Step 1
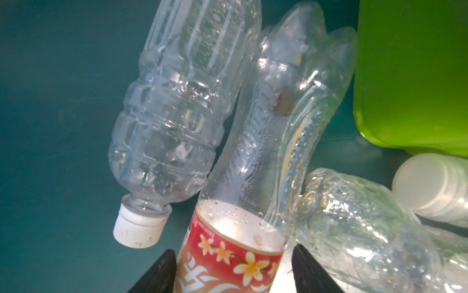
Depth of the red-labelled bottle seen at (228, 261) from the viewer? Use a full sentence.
The depth of the red-labelled bottle seen at (228, 261) is 76 mm.
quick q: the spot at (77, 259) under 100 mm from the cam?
no
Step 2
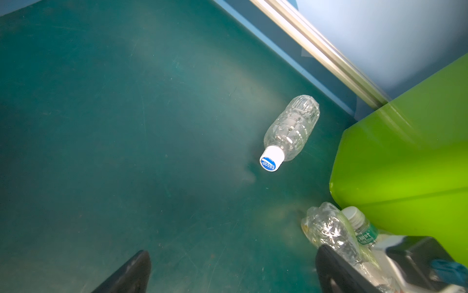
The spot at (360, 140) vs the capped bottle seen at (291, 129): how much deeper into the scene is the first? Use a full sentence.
The extra depth of the spot at (360, 140) over the capped bottle seen at (291, 129) is 94 mm.
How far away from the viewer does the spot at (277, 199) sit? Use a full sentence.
The spot at (277, 199) is at a depth of 257 mm.
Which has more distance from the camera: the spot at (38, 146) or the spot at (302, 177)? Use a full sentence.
Measured from the camera, the farther of the spot at (302, 177) and the spot at (38, 146) is the spot at (302, 177).
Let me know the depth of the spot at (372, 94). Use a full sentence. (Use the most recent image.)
The spot at (372, 94) lies at roughly 363 mm from the camera.
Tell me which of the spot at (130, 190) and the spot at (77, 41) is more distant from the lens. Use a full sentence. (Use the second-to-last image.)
Measured from the camera, the farther of the spot at (130, 190) and the spot at (77, 41) is the spot at (77, 41).
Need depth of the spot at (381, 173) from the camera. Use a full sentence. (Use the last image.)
Relative to the camera, the spot at (381, 173) sits at a depth of 242 mm.
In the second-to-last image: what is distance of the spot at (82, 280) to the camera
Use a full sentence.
The spot at (82, 280) appears at a camera distance of 146 mm.
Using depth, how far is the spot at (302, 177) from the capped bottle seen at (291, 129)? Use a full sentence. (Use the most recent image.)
The straight-line distance between the spot at (302, 177) and the capped bottle seen at (291, 129) is 104 mm.
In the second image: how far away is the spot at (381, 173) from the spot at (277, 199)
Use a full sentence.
Measured point to point, the spot at (277, 199) and the spot at (381, 173) are 156 mm apart.
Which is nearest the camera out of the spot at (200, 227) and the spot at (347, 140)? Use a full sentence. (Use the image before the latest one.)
From the camera's viewpoint, the closer of the spot at (200, 227) and the spot at (347, 140) is the spot at (200, 227).
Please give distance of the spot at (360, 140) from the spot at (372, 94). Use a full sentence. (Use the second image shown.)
The distance of the spot at (360, 140) from the spot at (372, 94) is about 118 mm.
